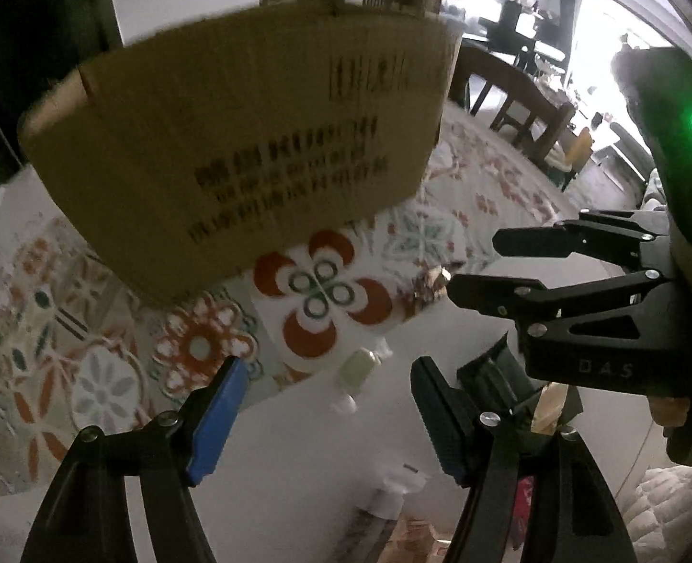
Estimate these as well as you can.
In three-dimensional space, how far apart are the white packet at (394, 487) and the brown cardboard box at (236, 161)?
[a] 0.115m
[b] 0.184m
b
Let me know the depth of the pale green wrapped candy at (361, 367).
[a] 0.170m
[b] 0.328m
a
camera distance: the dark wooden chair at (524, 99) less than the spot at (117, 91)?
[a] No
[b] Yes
a
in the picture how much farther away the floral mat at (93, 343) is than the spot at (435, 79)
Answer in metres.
0.021m
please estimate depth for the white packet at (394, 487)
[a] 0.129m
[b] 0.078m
a
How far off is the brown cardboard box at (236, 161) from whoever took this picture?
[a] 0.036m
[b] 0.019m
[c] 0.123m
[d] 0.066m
c
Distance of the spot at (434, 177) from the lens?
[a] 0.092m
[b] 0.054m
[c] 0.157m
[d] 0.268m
d
